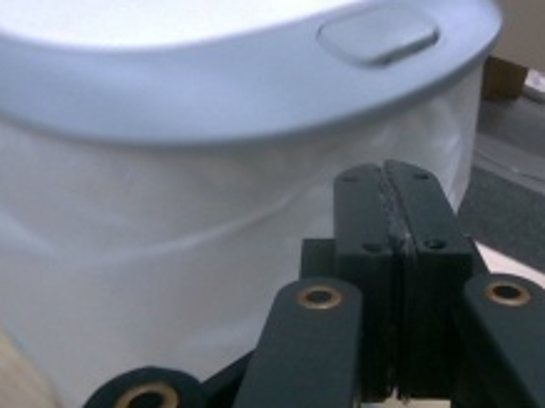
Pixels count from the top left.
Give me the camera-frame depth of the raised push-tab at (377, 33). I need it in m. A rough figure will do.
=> around 0.14 meters
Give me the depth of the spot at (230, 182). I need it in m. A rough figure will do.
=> around 0.13 meters
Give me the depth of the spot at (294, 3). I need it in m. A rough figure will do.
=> around 0.15 meters
